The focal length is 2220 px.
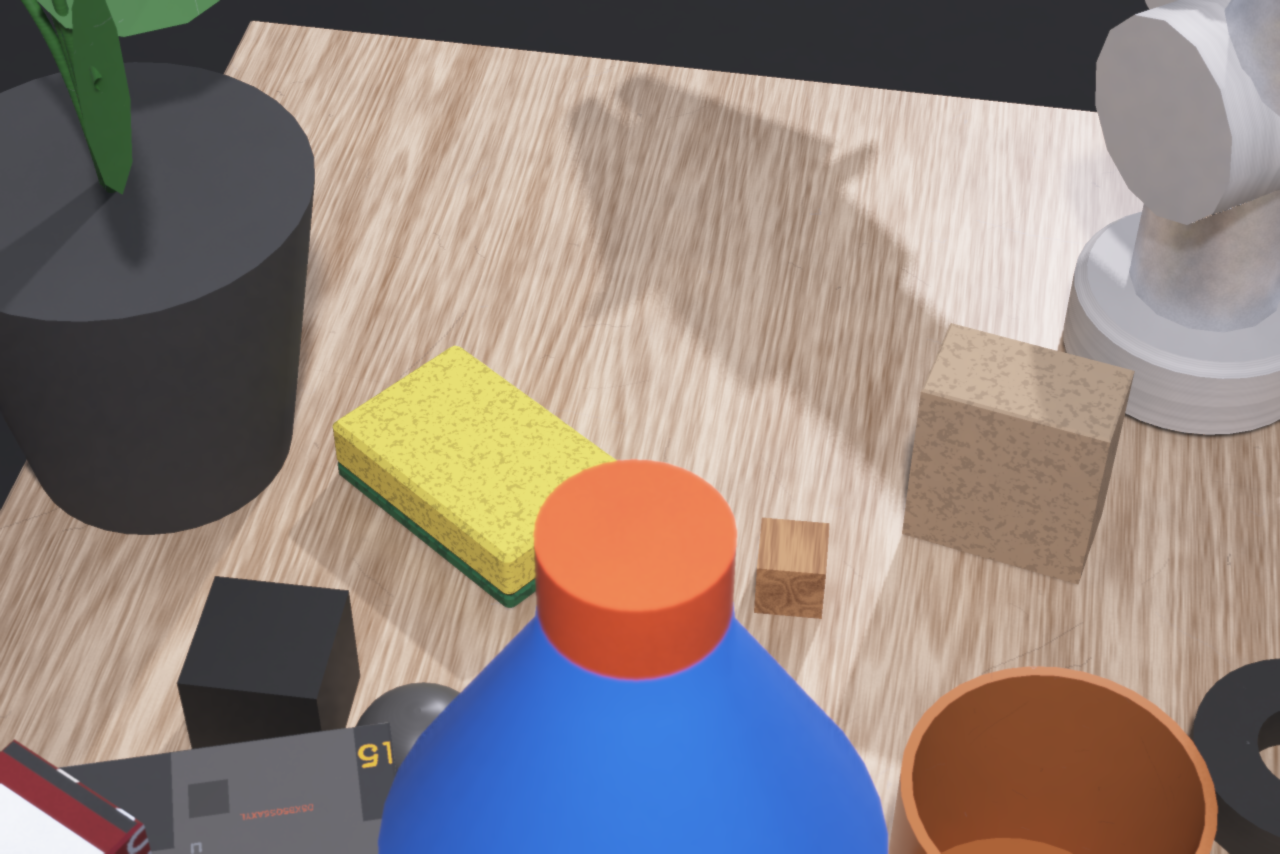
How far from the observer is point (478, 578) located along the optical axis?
72.4cm

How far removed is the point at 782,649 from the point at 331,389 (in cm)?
19.5

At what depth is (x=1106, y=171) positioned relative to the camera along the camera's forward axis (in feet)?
2.894

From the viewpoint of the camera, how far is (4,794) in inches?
18.09

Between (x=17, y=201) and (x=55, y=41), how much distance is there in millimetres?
56

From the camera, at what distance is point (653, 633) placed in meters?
0.321

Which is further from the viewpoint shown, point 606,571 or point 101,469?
point 101,469

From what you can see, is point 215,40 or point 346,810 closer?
point 346,810

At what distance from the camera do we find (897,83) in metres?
2.480

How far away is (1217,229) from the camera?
73.4 cm

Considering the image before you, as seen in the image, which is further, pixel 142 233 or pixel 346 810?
pixel 142 233

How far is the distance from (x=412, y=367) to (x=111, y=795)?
0.869 feet

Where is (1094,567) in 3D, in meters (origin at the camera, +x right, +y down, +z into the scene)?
(0.151, 0.047, 0.735)

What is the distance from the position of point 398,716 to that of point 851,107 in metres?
0.380

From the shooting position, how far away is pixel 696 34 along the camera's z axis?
2.543 meters

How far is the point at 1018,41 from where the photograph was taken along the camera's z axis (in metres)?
2.537

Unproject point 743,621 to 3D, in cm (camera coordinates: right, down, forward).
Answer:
(3.3, 6.3, 71.8)
